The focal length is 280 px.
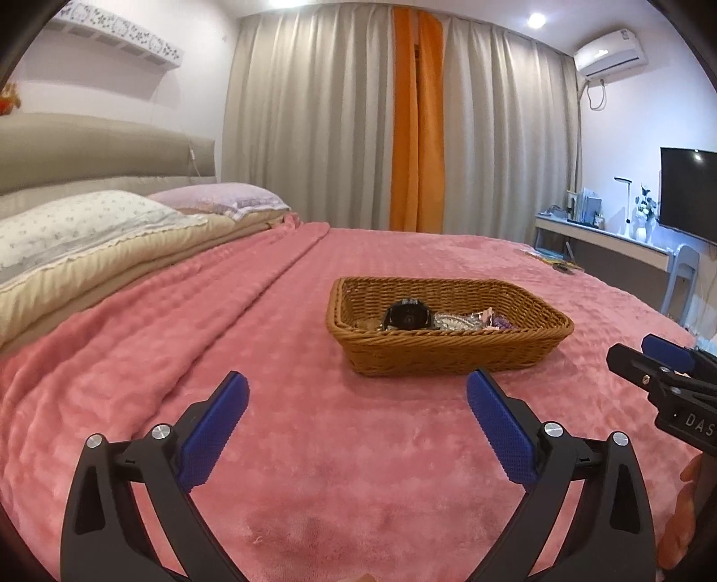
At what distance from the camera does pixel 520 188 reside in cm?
185.6

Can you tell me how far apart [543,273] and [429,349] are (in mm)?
719

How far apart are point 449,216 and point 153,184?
1.967m

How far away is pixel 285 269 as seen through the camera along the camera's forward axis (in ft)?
2.028

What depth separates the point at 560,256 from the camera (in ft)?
5.079

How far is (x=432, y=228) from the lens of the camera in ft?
6.628

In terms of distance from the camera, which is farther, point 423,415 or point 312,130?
point 312,130

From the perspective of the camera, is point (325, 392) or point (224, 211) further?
point (224, 211)

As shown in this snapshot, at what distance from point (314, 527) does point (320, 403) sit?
0.392 feet

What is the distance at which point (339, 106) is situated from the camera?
1719 mm

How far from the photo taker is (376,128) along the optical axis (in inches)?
69.51

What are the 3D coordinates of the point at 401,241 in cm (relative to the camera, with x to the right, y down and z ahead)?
(17.7, -22.6, 111.0)

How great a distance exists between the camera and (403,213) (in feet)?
6.536

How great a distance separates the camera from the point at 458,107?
1691 mm

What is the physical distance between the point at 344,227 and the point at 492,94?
5.640 feet

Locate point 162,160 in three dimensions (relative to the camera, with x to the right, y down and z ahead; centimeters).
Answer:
(-96.7, -67.4, 98.9)

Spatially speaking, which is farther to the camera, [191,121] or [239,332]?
[191,121]

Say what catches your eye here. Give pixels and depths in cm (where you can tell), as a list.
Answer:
- TV (688, 188)
- desk (605, 242)
- black watch (407, 314): 32.0 cm
- brown wicker basket (448, 354): 25.1 cm
